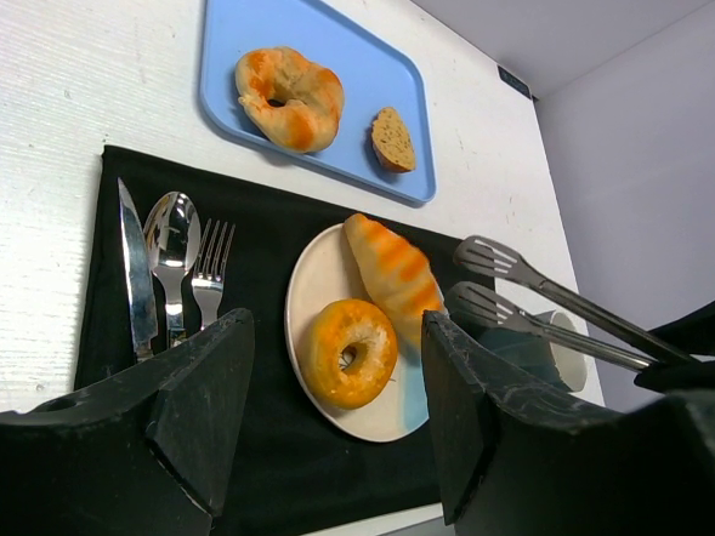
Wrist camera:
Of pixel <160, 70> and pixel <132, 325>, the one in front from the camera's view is pixel <132, 325>.
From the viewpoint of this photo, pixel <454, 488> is 9.9 cm away.
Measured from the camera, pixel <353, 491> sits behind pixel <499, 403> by 32.3 cm.
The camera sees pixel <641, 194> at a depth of 82.5 cm.
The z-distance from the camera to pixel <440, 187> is 62.8 cm.
